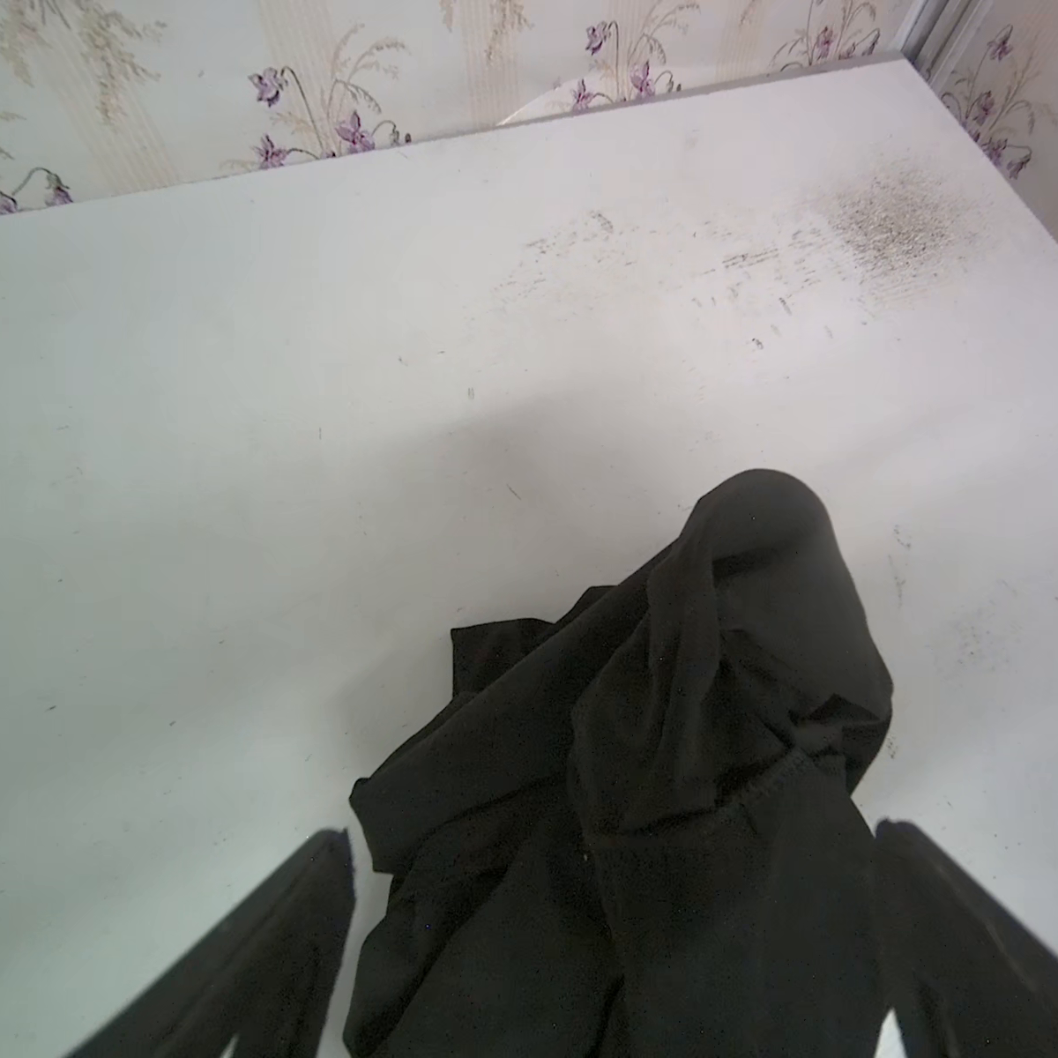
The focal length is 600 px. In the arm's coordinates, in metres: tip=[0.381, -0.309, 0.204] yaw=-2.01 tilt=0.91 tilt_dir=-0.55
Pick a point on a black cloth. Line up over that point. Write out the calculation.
Black cloth: pixel (621, 835)
Where the gripper would land: (580, 849)
Error right in the picture ≈ 0.009 m
Error up in the picture ≈ 0.003 m
Picture right, in the arm's axes = (cos(yaw), sin(yaw)) = (cos(-2.01), sin(-2.01)) = (-0.425, -0.905)
Picture up, in the arm's axes = (-sin(yaw), cos(yaw)) = (0.905, -0.425)
Move = error right * picture right + error up * picture up = 0.009 * (-0.425, -0.905) + 0.003 * (0.905, -0.425) = (-0.001, -0.009) m
New position = tip + move = (0.381, -0.309) + (-0.001, -0.009) = (0.380, -0.318) m
Distance to move = sqrt((-0.001)^2 + (-0.009)^2) = 0.009 m
Lined up to begin with (within 0.02 m)? 0.009 < 0.02, so yes
